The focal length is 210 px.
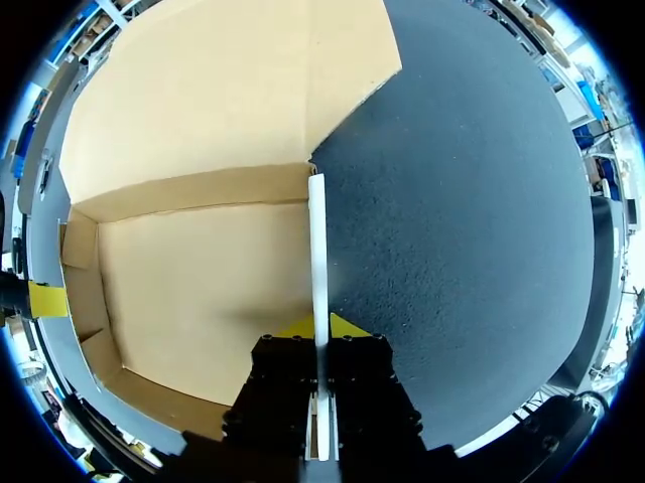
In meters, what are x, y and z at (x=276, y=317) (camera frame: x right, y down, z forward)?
(-0.027, 0.043, 0.113)

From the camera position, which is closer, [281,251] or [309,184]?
[309,184]

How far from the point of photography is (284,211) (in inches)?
4.42

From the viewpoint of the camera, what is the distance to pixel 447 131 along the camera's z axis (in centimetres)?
11.1

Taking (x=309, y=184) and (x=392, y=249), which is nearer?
(x=309, y=184)

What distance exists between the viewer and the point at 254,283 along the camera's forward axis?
0.11m

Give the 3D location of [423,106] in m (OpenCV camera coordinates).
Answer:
(0.067, -0.092, 0.111)

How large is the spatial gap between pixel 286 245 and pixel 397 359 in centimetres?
9.5

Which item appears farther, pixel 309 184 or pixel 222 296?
pixel 222 296

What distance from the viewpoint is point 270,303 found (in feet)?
0.37

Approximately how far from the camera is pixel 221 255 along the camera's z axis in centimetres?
11.1

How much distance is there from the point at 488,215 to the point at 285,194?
13.2cm

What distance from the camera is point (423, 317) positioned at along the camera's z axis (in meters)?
0.11

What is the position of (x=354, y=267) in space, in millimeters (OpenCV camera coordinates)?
(15, 13, 109)

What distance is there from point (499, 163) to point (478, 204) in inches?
1.89

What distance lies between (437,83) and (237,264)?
192 mm

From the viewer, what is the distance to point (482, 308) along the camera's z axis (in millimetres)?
111

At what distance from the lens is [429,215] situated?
110 mm

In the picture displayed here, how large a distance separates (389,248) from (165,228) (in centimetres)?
13.8

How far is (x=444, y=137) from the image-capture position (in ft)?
0.36

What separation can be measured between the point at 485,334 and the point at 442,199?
104 millimetres
